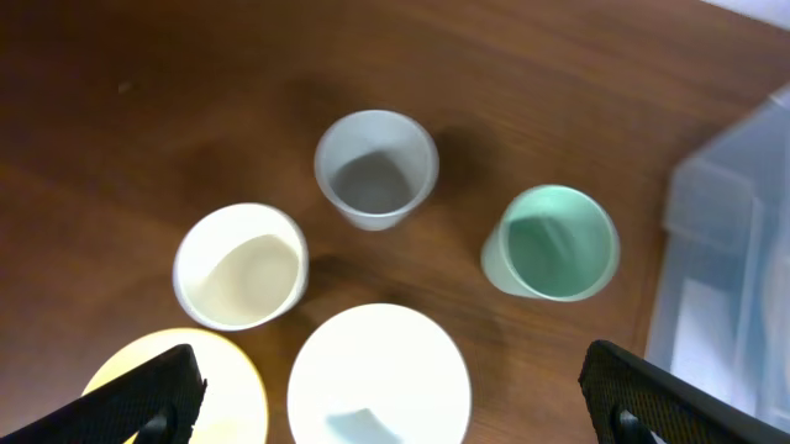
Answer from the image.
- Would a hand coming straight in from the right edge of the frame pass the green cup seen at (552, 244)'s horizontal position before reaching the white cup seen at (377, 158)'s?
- yes
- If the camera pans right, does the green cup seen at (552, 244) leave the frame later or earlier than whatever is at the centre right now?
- later
